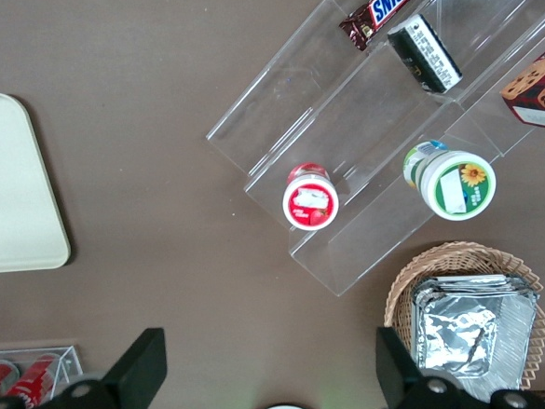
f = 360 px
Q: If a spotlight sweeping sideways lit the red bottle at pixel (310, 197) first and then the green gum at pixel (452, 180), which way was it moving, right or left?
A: Right
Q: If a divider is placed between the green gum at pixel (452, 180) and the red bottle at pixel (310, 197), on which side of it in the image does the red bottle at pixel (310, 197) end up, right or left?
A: Left
